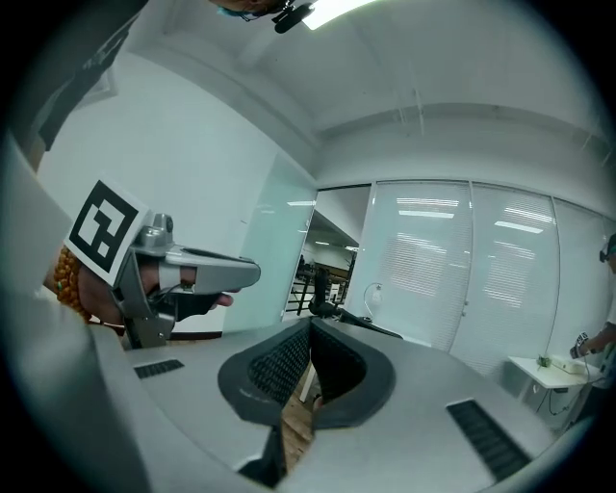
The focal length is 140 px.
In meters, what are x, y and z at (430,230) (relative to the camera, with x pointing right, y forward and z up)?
(1.196, 1.185, 0.134)

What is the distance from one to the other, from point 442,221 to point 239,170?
2.200 meters

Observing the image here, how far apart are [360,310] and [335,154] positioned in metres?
2.329

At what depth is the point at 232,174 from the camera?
1.401 meters

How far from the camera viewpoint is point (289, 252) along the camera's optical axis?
7.169 feet

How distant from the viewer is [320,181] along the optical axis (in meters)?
2.253

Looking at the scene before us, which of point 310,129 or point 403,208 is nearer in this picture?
point 403,208

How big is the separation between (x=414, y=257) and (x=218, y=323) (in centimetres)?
230.4

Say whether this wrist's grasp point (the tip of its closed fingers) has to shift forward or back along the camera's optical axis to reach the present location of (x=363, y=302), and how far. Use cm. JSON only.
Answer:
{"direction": "forward", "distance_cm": 135.5}

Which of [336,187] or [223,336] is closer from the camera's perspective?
[223,336]

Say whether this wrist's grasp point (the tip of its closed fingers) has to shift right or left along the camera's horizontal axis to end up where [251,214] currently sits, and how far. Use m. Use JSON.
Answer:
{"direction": "left", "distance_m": 0.685}

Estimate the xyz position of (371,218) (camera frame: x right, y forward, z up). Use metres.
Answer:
(0.731, 1.628, 0.310)

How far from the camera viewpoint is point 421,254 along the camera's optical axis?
3.964ft

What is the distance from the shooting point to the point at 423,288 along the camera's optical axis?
3.702 feet

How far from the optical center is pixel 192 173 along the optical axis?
1.108 m

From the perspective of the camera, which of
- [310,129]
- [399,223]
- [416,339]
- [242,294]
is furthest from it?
[310,129]

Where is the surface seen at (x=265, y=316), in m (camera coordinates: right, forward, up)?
(-0.659, 1.999, -1.080)

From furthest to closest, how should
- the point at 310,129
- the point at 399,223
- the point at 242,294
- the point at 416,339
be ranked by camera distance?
the point at 310,129
the point at 242,294
the point at 399,223
the point at 416,339

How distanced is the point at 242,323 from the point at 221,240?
45.01 inches

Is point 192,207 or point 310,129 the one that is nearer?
point 192,207

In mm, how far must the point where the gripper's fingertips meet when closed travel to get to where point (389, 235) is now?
1620

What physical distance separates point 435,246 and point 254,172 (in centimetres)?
210.4

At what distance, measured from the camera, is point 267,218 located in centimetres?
182.3

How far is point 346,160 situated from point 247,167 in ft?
4.716

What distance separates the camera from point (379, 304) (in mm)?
1349

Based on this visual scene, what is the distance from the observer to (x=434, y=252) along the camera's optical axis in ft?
3.700

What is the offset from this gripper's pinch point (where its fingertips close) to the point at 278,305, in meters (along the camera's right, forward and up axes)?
(-0.475, 2.065, -0.919)
